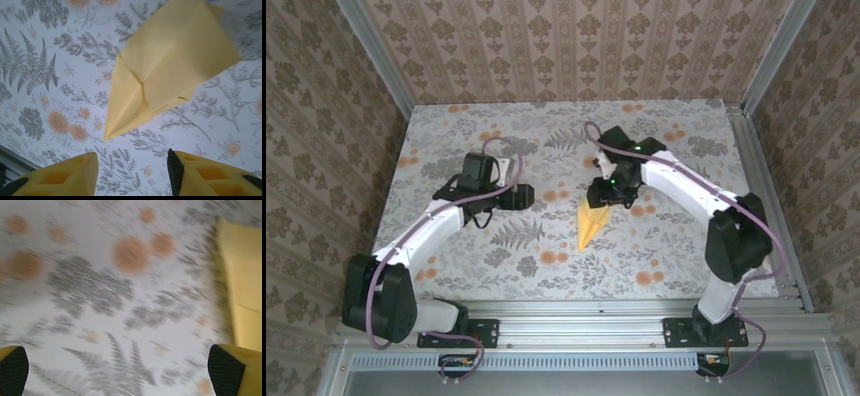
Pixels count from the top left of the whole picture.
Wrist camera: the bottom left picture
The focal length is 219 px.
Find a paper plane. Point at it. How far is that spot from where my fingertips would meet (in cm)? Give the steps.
Where the fingertips would meet: pixel (117, 355), depth ≈ 9.4 cm
Paper plane: pixel (253, 270), depth ≈ 25.9 cm
Forward = object depth - fingertip depth = 25.9 - 9.4 = 16.5 cm
Right of the fingertips ≈ 16.6 cm
Down from the fingertips ≈ -4.0 cm
Total distance = sqrt(forward^2 + right^2 + down^2) = sqrt(16.5^2 + 16.6^2 + (-4.0)^2) = 23.7 cm
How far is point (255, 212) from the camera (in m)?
0.306
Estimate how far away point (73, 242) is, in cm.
21.9
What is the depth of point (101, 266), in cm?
22.3
